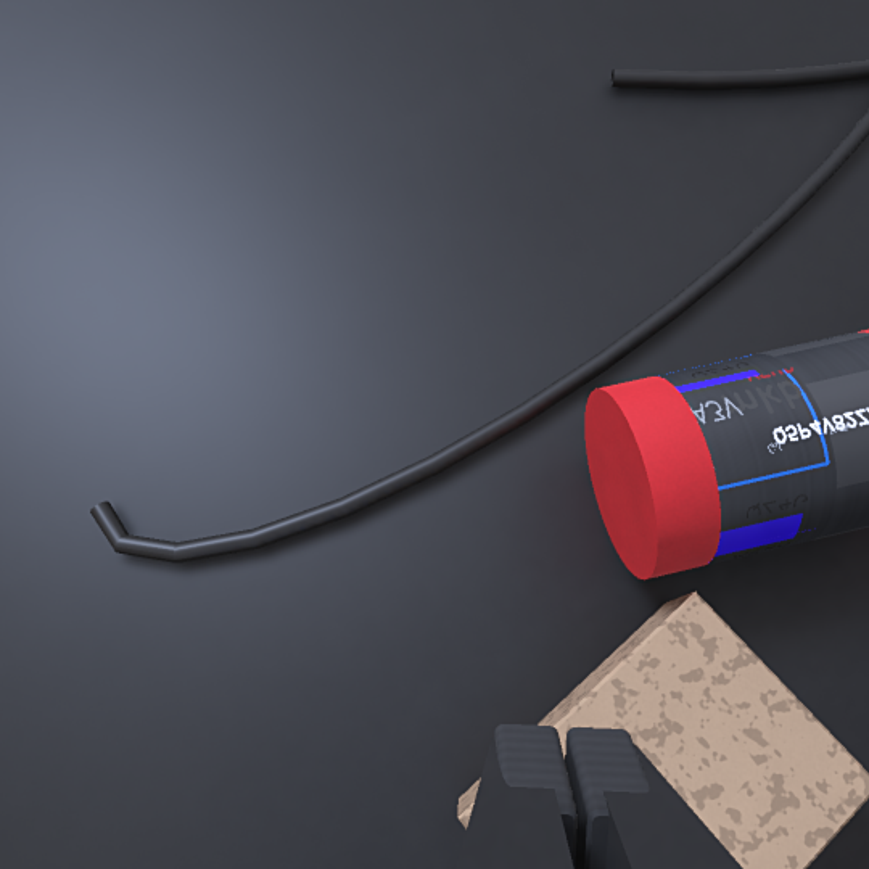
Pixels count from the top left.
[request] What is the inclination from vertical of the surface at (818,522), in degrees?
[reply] 26
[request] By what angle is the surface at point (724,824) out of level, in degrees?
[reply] 0
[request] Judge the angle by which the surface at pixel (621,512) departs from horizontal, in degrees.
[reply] 90
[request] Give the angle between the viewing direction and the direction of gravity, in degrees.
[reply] 20
